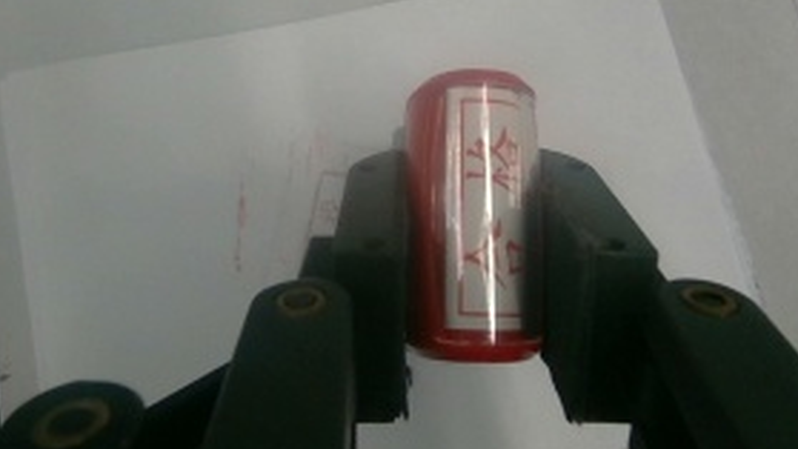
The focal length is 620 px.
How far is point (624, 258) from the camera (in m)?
0.073
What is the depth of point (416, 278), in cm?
9.2
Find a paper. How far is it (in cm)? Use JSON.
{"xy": [187, 144], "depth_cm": 13.5}
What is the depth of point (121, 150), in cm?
13.5
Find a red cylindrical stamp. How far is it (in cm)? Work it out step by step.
Position in the image: (473, 135)
Opposite edges: (470, 70), (475, 361)
Apparent size = sqrt((475 - 470)^2 + (361 - 70)^2) = 291 px
Physical size: about 4.4 cm
Depth = focal length * physical size / apparent size = 620 * 4.4 / 291 = 9.4 cm
